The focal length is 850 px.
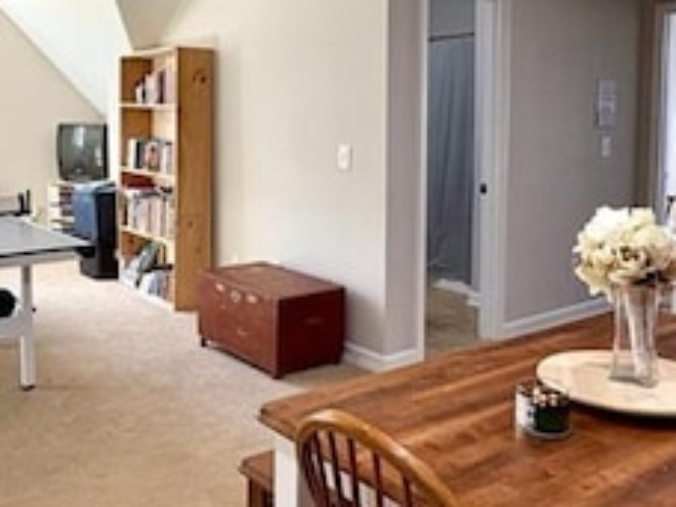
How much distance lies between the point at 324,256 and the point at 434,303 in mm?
1486

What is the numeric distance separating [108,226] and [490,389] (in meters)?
5.13

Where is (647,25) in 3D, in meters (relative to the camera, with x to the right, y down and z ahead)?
(1.89, -1.41, 5.46)

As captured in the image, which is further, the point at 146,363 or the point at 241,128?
the point at 241,128

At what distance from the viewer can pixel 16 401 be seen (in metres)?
3.72

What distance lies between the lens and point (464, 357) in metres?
2.07

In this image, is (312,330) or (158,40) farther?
(158,40)

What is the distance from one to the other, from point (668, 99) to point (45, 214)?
517 centimetres

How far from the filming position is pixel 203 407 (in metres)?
3.72

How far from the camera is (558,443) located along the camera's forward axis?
61.1 inches

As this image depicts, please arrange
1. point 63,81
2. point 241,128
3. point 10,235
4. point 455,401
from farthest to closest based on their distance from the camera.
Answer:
point 63,81, point 241,128, point 10,235, point 455,401

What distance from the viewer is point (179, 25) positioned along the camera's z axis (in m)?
5.73

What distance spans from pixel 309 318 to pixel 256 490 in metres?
2.18

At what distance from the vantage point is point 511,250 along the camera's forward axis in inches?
194

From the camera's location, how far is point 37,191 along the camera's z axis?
7.58m

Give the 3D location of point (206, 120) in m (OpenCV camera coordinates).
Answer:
(-0.87, -0.86, 5.39)

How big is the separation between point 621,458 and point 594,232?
470mm

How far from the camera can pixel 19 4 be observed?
21.8 feet

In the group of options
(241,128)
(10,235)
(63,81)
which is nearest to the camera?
(10,235)

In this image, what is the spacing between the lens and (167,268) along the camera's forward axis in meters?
5.72

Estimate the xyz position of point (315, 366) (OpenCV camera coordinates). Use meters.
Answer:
(-0.13, 0.58, 4.37)

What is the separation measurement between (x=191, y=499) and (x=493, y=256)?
2599 mm
